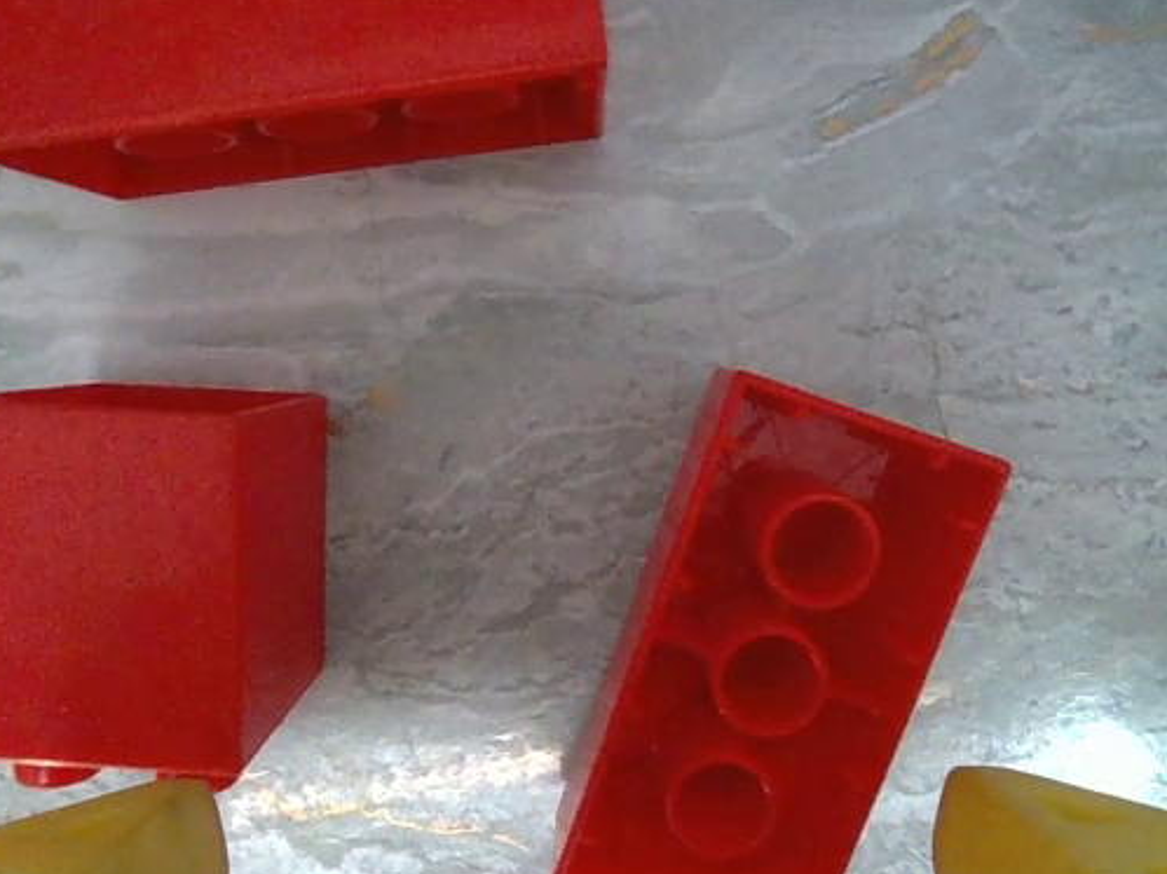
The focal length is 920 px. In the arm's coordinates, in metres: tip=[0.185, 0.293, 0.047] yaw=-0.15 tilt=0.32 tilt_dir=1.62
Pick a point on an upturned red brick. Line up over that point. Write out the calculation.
Upturned red brick: pixel (781, 661)
Going straight down, the gripper lands at: (589, 766)
Offset right in the image ≈ 0.023 m
Offset up in the image ≈ 0.011 m
Image right, in the arm's axes = (cos(yaw), sin(yaw)) = (cos(-0.15), sin(-0.15)) = (0.989, -0.149)
Image up, in the arm's axes = (-sin(yaw), cos(yaw)) = (0.149, 0.989)
Move = offset right × image right + offset up × image up = 0.023 × (0.989, -0.149) + 0.011 × (0.149, 0.989) = (0.024, 0.007) m
Goal = tip + move = (0.185, 0.293) + (0.024, 0.007) = (0.209, 0.300) m
Length of the move = √(0.024² + 0.007²) = 0.025 m
Lined up before the move (within 0.02 m)? 0.025 ≥ 0.02, so no
